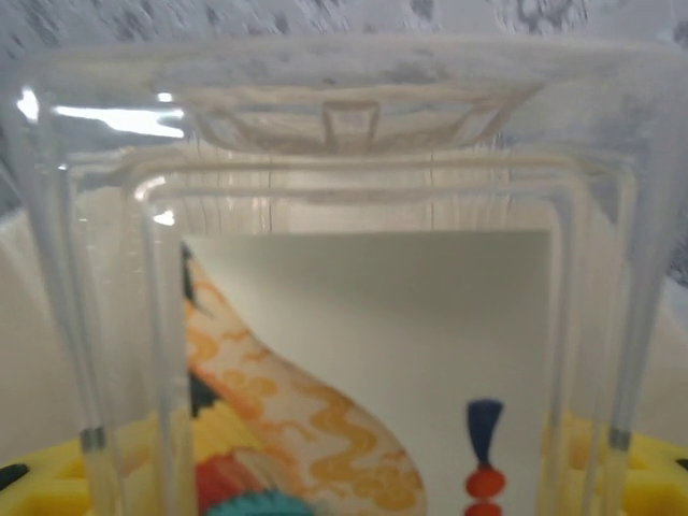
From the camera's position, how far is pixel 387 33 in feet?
0.75

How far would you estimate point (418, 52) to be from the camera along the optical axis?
229 millimetres

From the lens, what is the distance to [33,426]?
186 mm

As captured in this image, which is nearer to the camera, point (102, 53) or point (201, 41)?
point (201, 41)

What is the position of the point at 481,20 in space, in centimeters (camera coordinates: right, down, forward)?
(6.6, -11.6, 20.3)

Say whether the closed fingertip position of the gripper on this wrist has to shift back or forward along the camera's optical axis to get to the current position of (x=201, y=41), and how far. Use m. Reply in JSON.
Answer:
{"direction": "forward", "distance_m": 0.200}

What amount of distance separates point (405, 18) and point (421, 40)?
0.045 ft

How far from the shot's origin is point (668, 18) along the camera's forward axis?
6.72 inches

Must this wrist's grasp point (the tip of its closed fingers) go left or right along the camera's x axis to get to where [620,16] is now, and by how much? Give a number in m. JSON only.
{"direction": "right", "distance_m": 0.116}

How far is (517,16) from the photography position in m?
0.19

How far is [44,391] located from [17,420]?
0.01m

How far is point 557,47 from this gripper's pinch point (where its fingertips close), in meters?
0.20

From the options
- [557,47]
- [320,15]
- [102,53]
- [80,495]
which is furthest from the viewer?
[102,53]

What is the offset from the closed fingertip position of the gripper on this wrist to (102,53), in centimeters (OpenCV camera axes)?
(-20.3, -20.6, 25.2)

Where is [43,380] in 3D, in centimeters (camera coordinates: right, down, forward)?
(-13.8, 5.5, 18.9)

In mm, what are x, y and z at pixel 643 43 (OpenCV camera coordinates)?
(129, -93, 180)

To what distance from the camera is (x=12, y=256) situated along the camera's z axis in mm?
170

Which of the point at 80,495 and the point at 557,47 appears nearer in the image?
the point at 80,495

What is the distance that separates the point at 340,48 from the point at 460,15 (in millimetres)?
74

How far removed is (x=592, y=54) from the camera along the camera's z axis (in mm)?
192

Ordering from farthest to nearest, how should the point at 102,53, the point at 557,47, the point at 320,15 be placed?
1. the point at 102,53
2. the point at 320,15
3. the point at 557,47

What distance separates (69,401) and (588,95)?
11.62 inches

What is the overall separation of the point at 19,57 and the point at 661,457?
0.56 m

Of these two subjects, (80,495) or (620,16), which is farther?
(620,16)

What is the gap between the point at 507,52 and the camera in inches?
8.20

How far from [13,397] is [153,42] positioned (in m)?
0.26

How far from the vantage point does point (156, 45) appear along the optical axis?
1.034 ft
